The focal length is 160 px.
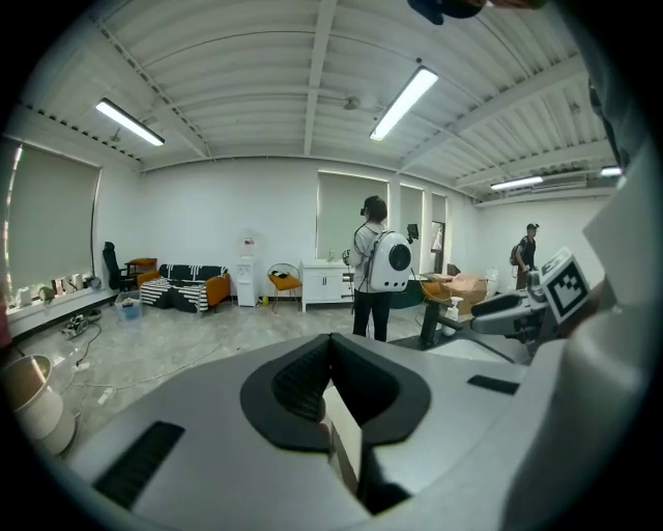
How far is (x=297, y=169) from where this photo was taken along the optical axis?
2.623m

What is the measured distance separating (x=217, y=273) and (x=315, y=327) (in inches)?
79.20

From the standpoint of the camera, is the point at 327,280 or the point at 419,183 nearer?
the point at 327,280

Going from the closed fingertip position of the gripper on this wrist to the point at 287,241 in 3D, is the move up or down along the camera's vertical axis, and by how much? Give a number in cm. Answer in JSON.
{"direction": "up", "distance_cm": 39.8}

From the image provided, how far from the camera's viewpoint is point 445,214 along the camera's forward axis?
139.22 inches

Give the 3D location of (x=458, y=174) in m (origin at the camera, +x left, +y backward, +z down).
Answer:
(-3.035, -2.758, -2.006)

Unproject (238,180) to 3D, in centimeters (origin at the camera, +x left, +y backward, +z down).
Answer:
(162.4, -242.2, -143.6)

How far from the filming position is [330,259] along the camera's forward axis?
9.285 ft

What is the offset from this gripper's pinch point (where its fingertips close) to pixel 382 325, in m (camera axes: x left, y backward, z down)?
(-0.473, -1.182, 0.525)

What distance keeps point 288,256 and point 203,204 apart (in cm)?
188.8

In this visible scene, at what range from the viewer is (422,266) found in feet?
11.306

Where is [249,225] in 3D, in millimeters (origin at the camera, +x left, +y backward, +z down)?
(1407, -2560, -616)

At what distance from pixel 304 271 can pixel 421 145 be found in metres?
2.877

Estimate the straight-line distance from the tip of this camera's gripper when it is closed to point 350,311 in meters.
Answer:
2.601

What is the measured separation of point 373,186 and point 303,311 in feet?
9.209

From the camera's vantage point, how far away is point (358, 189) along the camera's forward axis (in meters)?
2.967

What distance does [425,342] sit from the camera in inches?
20.32

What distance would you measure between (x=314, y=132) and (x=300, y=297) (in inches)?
110.84

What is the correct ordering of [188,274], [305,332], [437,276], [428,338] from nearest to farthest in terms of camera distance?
[428,338], [305,332], [188,274], [437,276]

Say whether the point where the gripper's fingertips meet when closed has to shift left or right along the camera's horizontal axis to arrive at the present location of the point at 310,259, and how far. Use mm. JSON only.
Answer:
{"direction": "left", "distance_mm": 345}

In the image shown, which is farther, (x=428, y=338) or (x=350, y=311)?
(x=350, y=311)

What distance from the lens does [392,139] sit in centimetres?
208.0

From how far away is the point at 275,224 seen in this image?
8.708ft

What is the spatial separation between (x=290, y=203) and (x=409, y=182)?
2.698m

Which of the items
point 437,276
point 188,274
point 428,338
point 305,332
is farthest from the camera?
point 437,276

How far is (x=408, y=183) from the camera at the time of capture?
10.267ft
